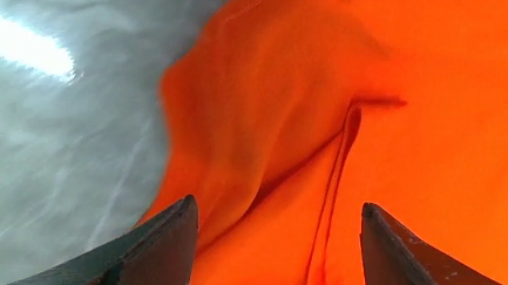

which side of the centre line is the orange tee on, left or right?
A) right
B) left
A) right
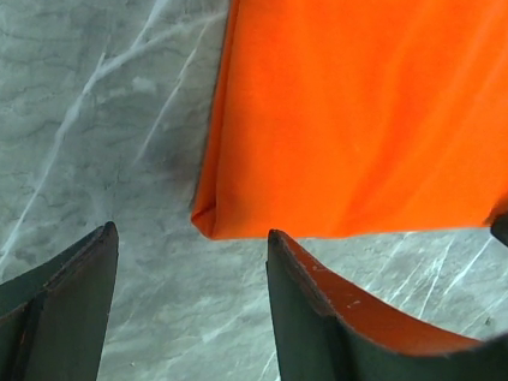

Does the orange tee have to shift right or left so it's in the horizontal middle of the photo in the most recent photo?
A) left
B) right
A) left
